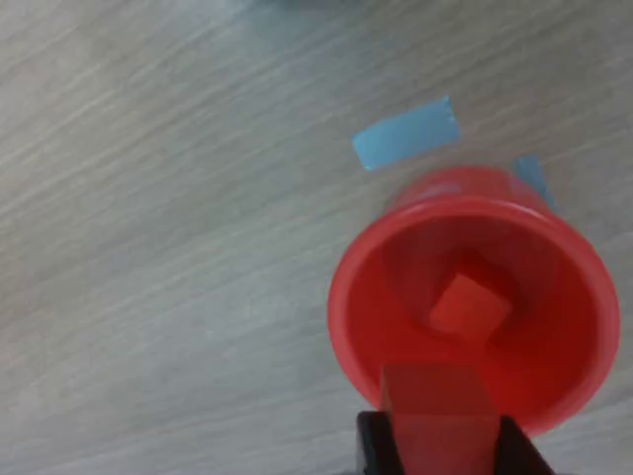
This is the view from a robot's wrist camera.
Prompt: depth from camera for the point at (234, 364)
Response: 32.5 centimetres.

Prompt: Is the point at (404, 408) more in the foreground than the point at (291, 15)? Answer yes or no.
Response: Yes.

Prompt: What is the depth value of the point at (347, 374)?
Response: 22.6 centimetres.

Prompt: What's the depth to the point at (500, 412)?
Response: 22.5 centimetres.

Prompt: From where the camera is, is the point at (179, 260) the more distant one compared to the point at (578, 340)? Answer yes or no.
Response: Yes.

Prompt: Not the pixel distance, the real one: how far is the point at (404, 408) from the point at (347, 374)?
Response: 8.8 centimetres.

